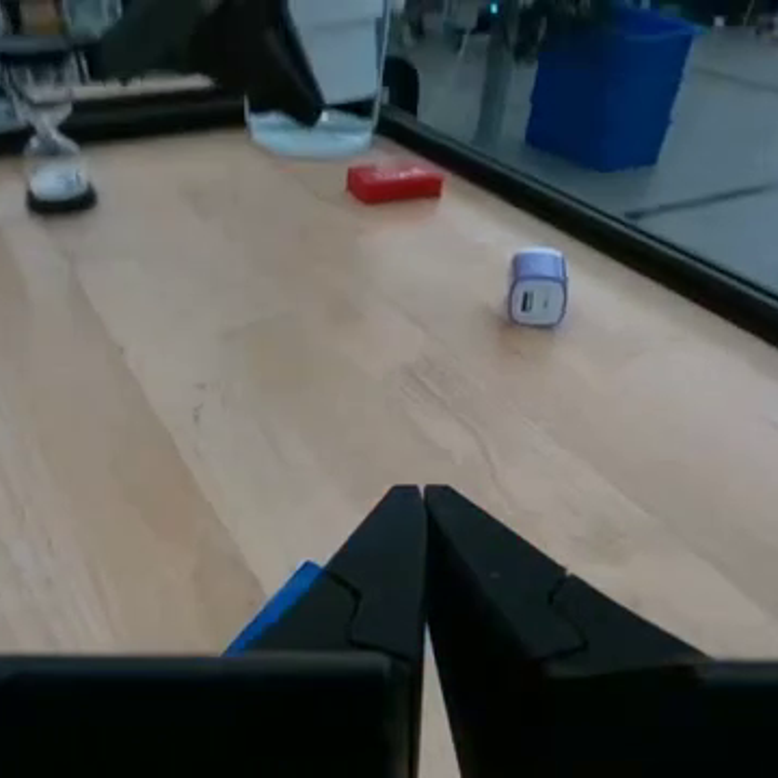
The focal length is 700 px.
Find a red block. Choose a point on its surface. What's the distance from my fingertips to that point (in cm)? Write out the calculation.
Where the fingertips would meet: pixel (419, 512), depth ≈ 10.9 cm
Red block: pixel (387, 182), depth ≈ 49.5 cm
Ahead = object depth − fingertip depth = 49.5 − 10.9 = 38.6 cm
Right of the fingertips ≈ 1.5 cm
Down from the fingertips ≈ -16.7 cm
Distance = √(ahead² + right² + down²) = √(38.6² + 1.5² + (-16.7)²) = 42.1 cm
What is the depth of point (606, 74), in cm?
282.6
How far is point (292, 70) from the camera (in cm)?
36.3
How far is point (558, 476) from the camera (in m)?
0.281
